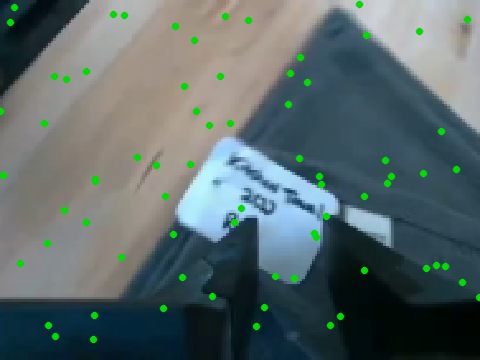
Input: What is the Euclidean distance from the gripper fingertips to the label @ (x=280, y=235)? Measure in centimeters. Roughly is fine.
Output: About 3 cm.
